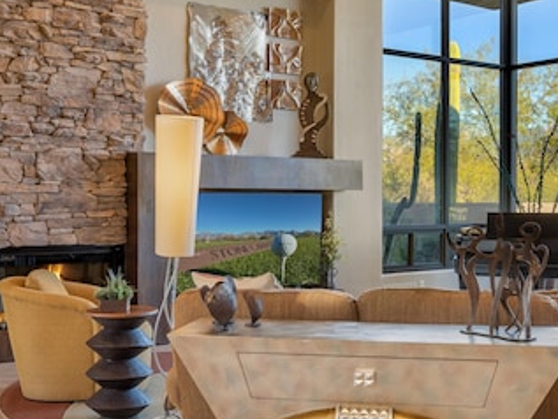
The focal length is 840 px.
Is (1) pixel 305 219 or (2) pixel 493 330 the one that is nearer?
(2) pixel 493 330

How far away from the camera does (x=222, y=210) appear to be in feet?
26.1

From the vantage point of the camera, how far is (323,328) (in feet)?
10.4

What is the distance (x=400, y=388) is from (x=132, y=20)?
17.2 feet

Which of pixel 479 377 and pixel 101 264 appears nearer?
pixel 479 377

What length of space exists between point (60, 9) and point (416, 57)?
13.6ft

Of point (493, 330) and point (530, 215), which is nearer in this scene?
point (493, 330)

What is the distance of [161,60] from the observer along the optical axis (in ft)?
25.3

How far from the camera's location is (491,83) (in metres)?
10.0

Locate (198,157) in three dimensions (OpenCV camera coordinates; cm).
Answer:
(-43, -28, 456)

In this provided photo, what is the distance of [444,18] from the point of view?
9.60 m

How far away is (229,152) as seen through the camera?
313 inches

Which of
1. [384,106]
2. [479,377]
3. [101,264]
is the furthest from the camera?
[384,106]

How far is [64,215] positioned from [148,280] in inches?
33.8

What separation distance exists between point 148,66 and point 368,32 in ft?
7.96

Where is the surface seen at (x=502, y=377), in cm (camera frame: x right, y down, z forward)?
(74, 55, 271)

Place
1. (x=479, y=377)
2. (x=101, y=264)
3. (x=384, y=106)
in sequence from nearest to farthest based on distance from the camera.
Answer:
(x=479, y=377) < (x=101, y=264) < (x=384, y=106)

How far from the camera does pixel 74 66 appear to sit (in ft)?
22.9

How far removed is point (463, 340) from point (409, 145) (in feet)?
22.3

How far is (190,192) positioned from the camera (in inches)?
179

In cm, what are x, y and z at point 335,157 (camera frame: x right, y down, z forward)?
(58, -53, 852)

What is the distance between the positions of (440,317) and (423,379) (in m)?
0.66

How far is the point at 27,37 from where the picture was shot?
678 cm
